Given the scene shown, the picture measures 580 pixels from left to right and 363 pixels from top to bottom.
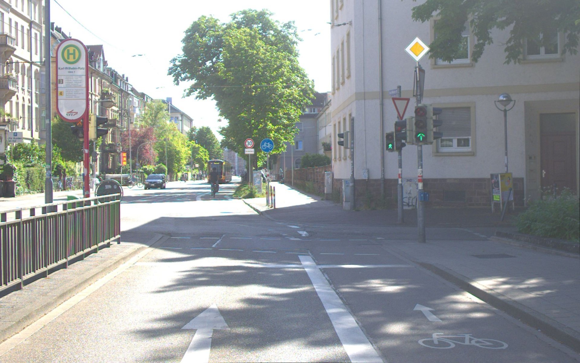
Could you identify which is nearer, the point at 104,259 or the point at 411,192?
the point at 104,259

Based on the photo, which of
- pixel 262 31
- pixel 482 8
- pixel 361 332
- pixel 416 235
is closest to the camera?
pixel 361 332

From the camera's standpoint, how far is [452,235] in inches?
1003

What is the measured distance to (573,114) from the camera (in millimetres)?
34551

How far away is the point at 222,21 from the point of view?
77.2 m

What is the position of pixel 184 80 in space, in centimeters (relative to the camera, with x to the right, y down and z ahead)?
(-738, -688, 7372)

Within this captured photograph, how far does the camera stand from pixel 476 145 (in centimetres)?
3567

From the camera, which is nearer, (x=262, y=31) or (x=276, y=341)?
(x=276, y=341)

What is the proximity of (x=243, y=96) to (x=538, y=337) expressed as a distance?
60834 mm

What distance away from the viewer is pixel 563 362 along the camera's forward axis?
8478mm

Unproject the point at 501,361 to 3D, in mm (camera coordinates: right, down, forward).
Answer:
(1770, 1509, 8597)

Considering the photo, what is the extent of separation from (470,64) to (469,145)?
108 inches

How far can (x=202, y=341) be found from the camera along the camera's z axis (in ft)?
31.0

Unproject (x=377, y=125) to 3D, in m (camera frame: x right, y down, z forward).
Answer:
(3.16, -1.81, 36.39)

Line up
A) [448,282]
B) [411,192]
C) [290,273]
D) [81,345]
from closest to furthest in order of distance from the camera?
[81,345], [448,282], [290,273], [411,192]

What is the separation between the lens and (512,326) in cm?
1052

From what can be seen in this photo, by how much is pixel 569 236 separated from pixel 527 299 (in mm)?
7679

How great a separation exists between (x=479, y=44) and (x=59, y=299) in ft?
84.8

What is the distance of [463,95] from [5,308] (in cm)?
2642

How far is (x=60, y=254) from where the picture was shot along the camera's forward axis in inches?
553

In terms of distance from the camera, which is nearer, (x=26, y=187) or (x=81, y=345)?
(x=81, y=345)

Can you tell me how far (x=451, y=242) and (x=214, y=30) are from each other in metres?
54.6

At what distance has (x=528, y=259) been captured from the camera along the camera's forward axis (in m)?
17.8
